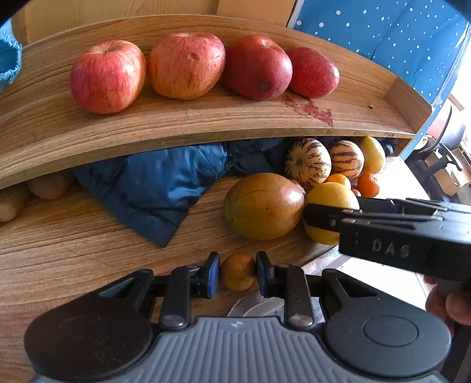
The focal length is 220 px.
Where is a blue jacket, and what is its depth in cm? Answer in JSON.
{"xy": [153, 188], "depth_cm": 15.5}
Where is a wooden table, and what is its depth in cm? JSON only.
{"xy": [74, 250], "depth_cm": 14.3}
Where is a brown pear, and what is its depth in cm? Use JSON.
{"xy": [263, 206], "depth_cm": 16.0}
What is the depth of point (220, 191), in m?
0.211
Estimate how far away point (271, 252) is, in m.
0.188
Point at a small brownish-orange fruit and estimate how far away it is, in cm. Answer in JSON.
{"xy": [237, 280], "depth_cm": 14.4}
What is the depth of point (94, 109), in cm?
12.6
